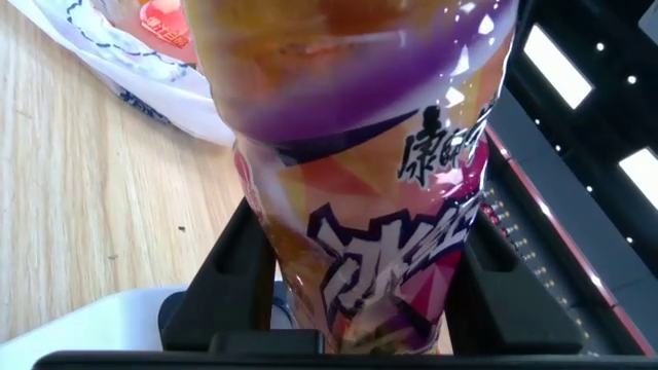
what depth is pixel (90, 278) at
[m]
About 0.17 m from the camera.
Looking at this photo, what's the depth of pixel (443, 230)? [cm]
Depth: 7 cm.
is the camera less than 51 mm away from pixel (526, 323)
no
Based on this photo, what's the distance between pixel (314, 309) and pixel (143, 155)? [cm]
Looks like 22 cm.
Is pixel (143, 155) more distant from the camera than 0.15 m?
yes
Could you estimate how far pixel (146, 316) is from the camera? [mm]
The depth is 113 mm.
